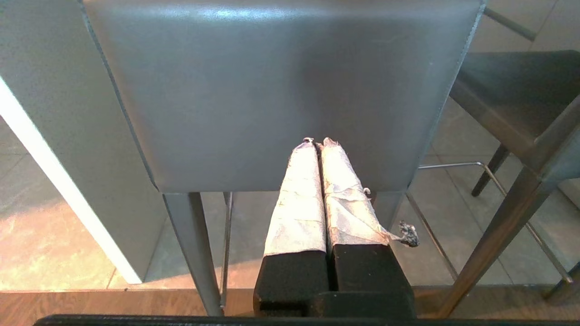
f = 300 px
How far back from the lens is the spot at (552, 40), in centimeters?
109.7 cm
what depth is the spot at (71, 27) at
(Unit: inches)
21.7 in
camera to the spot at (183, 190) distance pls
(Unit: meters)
0.428 m
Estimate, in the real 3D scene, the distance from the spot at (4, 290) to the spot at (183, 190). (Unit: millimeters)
811 mm
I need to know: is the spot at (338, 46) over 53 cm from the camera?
No
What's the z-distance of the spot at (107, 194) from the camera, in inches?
26.7 in
